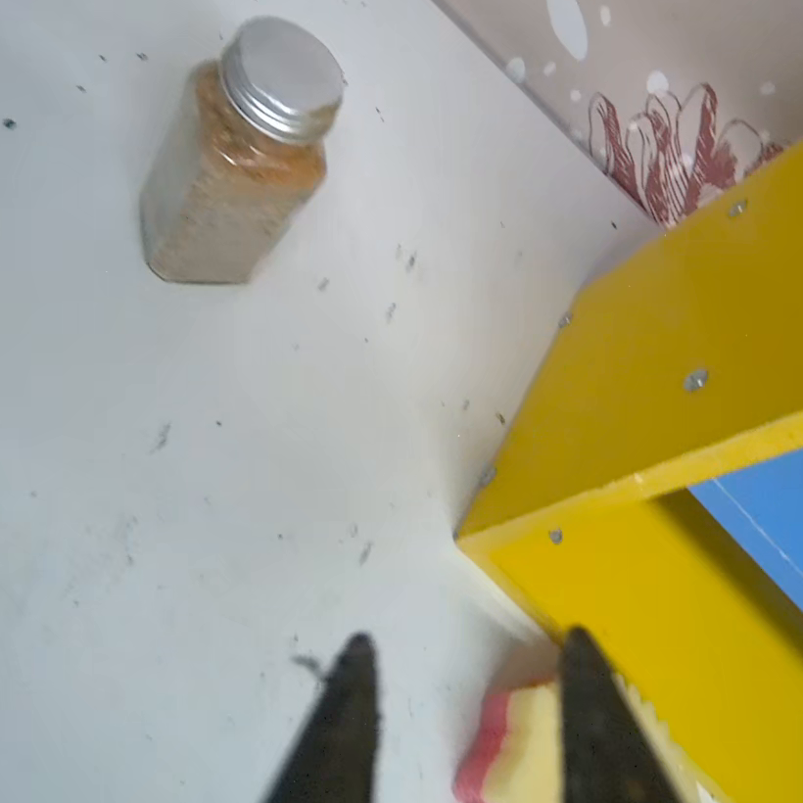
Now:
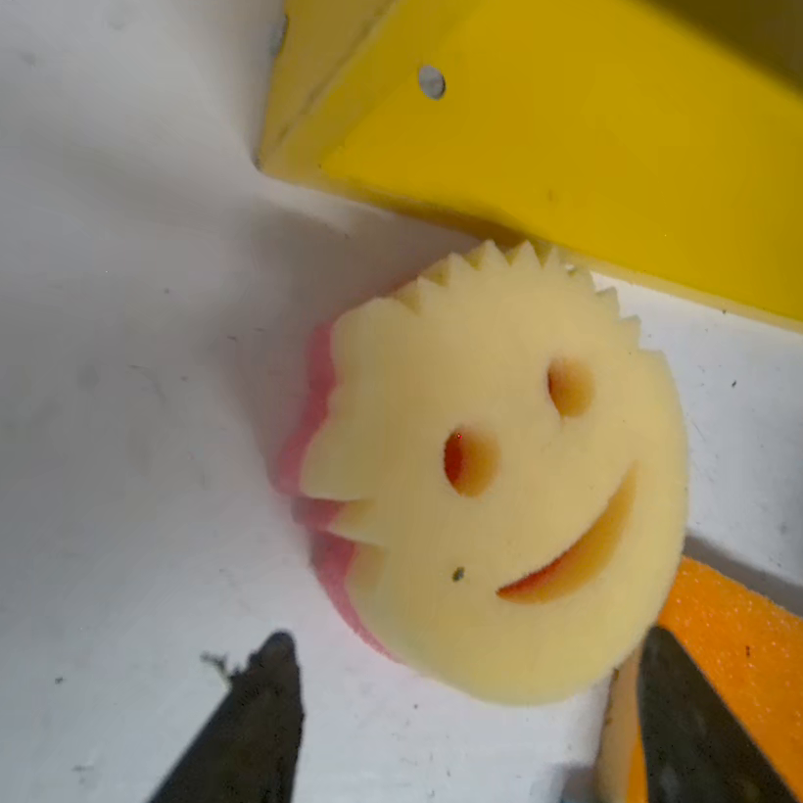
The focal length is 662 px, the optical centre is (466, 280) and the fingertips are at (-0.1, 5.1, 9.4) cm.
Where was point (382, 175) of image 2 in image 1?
[528, 584]
